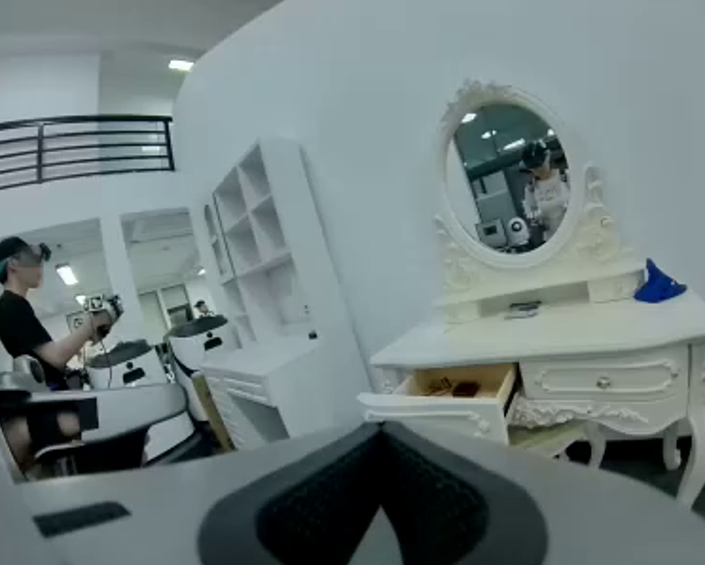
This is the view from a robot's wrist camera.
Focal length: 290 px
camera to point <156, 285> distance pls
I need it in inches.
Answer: Approximately 169.3 inches.
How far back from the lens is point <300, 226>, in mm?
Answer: Approximately 1491 millimeters.
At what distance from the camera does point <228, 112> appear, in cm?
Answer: Approximately 203.9 centimeters.
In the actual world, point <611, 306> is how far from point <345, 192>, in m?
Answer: Approximately 1.231 meters.
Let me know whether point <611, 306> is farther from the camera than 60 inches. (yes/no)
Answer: No.
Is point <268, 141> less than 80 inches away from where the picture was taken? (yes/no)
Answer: Yes.
